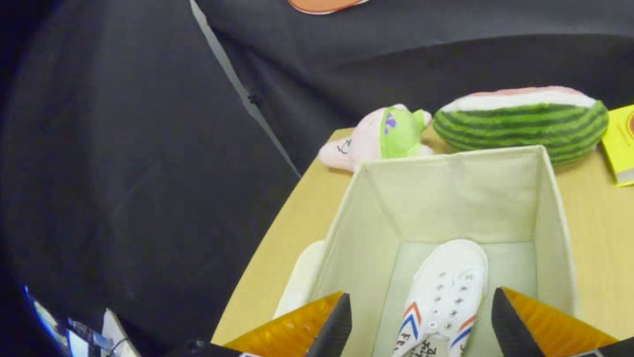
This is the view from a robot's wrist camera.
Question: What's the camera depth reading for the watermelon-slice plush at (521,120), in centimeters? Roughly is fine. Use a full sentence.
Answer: The estimated depth of the watermelon-slice plush at (521,120) from the camera is 30 centimetres.

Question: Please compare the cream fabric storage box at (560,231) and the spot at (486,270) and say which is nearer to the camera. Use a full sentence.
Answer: Checking the cream fabric storage box at (560,231) against the spot at (486,270), the one with less depth is the cream fabric storage box at (560,231).

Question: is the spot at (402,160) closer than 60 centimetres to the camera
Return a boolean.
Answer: true

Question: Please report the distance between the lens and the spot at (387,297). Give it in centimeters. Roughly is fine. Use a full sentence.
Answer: The distance between the camera and the spot at (387,297) comes out to 32 centimetres.

